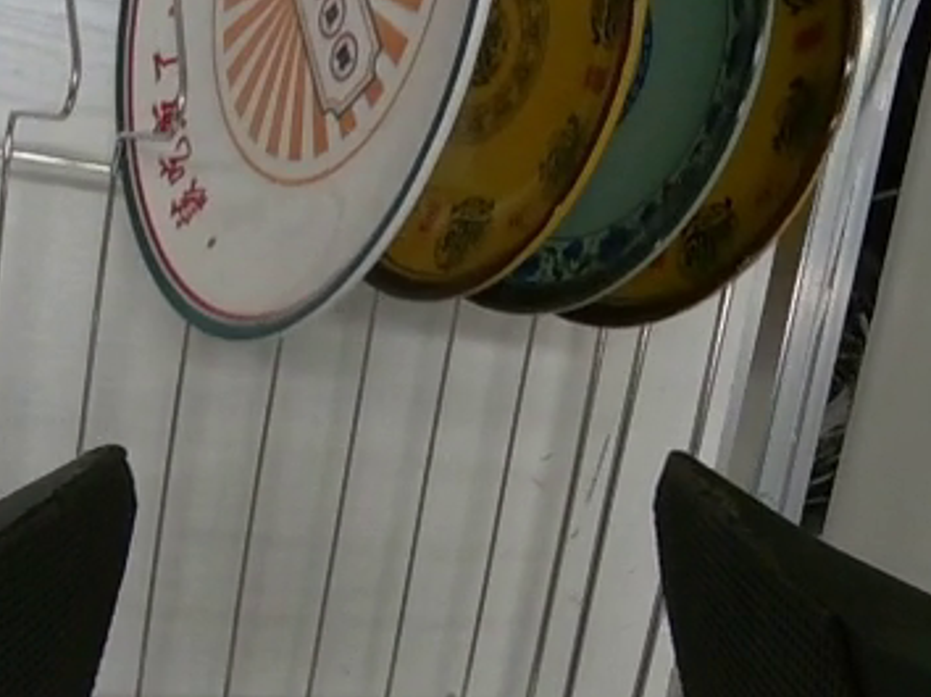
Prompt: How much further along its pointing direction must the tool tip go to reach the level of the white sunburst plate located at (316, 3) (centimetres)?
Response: 14.4 cm

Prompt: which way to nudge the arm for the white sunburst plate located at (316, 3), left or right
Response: left

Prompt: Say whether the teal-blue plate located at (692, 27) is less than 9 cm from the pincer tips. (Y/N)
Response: N

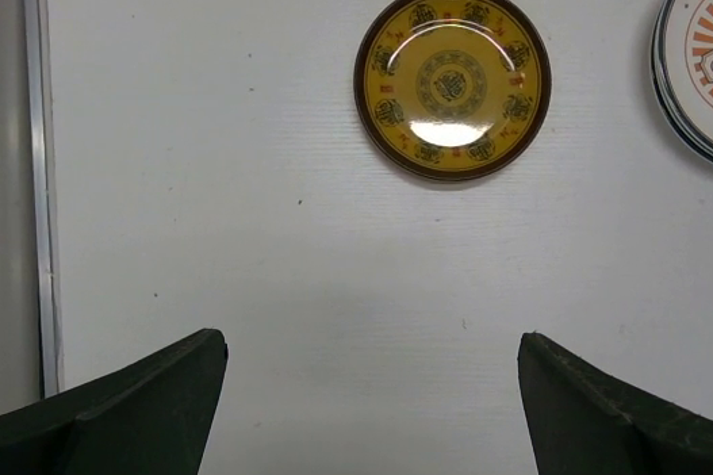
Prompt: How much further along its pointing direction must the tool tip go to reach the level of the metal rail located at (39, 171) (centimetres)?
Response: 25.4 cm

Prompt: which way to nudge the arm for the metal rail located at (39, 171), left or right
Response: left

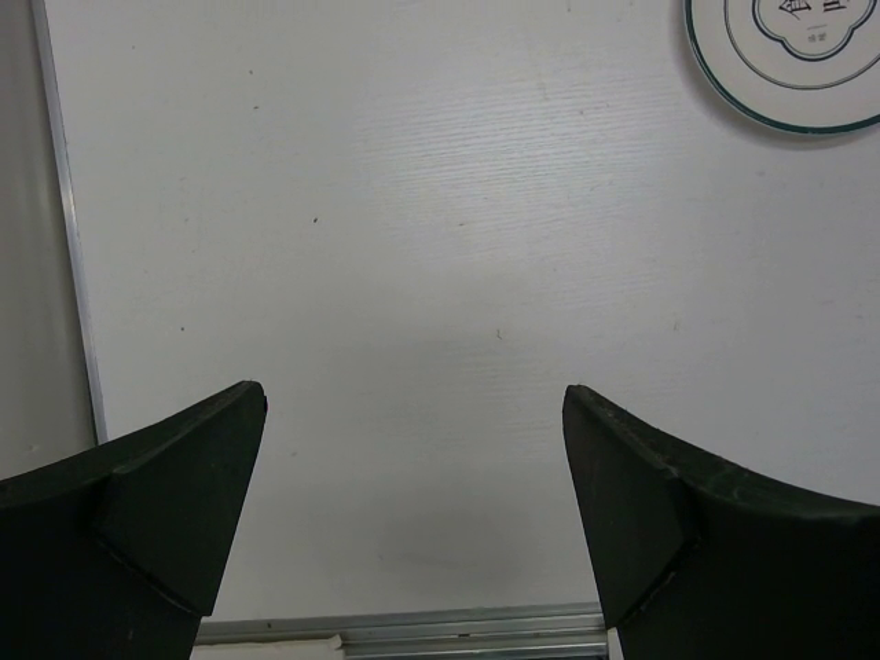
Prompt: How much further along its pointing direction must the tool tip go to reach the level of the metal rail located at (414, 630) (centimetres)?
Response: 0.6 cm

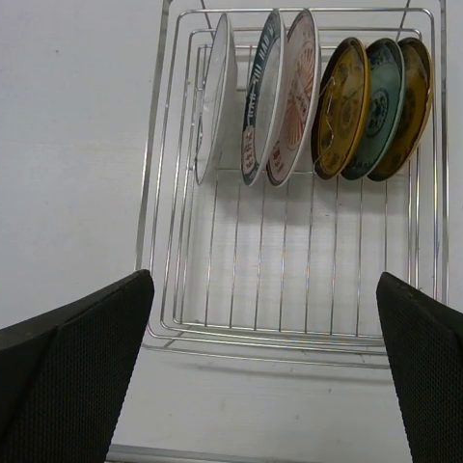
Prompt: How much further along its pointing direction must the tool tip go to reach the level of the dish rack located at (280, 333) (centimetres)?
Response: 12.1 cm

